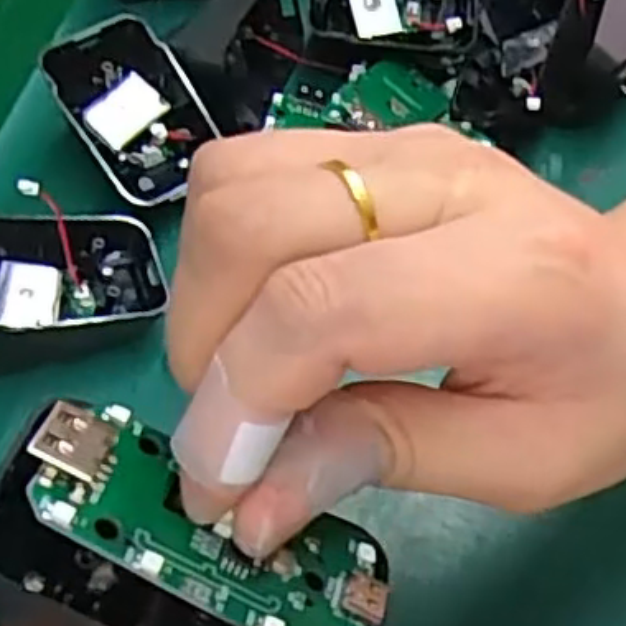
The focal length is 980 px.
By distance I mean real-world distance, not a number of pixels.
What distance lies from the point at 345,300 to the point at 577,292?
1.49 inches

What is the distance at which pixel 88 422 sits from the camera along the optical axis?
16.5 cm

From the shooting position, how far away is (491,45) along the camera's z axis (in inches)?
16.05

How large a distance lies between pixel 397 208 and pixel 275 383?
1.37 inches

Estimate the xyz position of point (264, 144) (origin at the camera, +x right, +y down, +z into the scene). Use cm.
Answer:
(-0.8, -2.9, 16.7)

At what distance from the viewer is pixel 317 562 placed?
173 millimetres

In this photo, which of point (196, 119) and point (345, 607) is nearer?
point (345, 607)

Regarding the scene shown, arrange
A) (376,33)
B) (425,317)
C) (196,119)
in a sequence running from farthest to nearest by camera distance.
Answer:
(376,33), (196,119), (425,317)

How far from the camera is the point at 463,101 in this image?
0.397 meters

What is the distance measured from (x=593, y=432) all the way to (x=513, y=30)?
0.902 ft

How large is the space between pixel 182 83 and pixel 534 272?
244 millimetres

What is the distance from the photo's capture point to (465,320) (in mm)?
146

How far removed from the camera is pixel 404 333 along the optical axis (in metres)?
0.144

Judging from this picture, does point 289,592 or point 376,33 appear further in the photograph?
point 376,33

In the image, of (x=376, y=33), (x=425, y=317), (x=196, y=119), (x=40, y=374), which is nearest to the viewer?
(x=425, y=317)

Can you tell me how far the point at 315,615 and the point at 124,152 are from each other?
0.239 metres

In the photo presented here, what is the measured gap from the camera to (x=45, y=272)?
0.328m

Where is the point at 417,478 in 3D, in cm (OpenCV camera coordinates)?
(1.9, 2.9, 17.3)

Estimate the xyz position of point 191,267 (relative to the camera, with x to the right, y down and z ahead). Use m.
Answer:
(-0.018, -0.007, 0.152)

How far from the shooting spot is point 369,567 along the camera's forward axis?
177 mm

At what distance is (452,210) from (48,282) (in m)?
0.201

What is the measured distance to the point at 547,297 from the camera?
0.150m
